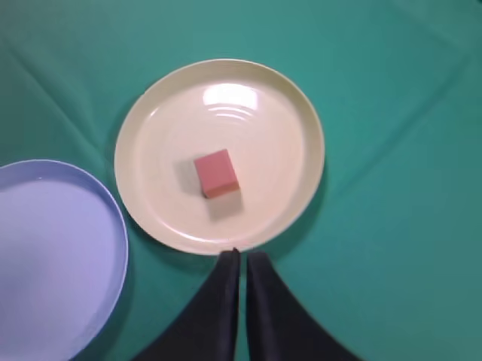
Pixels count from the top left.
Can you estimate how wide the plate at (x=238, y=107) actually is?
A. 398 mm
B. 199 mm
B

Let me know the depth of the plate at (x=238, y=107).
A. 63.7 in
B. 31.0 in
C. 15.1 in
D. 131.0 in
C

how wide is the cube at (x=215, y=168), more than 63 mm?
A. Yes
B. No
B

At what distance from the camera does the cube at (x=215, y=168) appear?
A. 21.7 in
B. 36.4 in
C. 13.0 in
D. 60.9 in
C

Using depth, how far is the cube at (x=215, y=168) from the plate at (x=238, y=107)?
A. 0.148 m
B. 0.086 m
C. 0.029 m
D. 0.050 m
B

